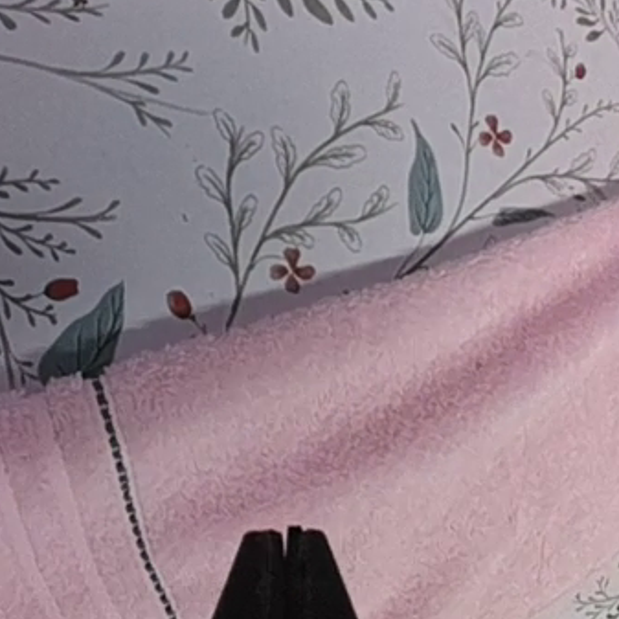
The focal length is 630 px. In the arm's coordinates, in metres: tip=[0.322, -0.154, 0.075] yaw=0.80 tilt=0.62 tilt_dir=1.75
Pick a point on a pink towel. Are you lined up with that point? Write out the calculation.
Pink towel: at (485, 421)
Spot straight below the gripper: (188, 451)
Error right in the picture ≈ 0.095 m
Error up in the picture ≈ -0.002 m
Picture right, in the arm's axes = (cos(yaw), sin(yaw)) = (cos(0.80), sin(0.80)) = (0.697, 0.717)
Picture up, in the arm's axes = (-sin(yaw), cos(yaw)) = (-0.717, 0.697)
Move = error right × picture right + error up × picture up = 0.095 × (0.697, 0.717) + (-0.002) × (-0.717, 0.697) = (0.068, 0.067) m
Target = tip + move = (0.322, -0.154) + (0.068, 0.067) = (0.390, -0.087) m
Length of the move = √(0.068² + 0.067²) = 0.095 m
Lined up (within 0.02 m)? 0.095 ≥ 0.02, so no
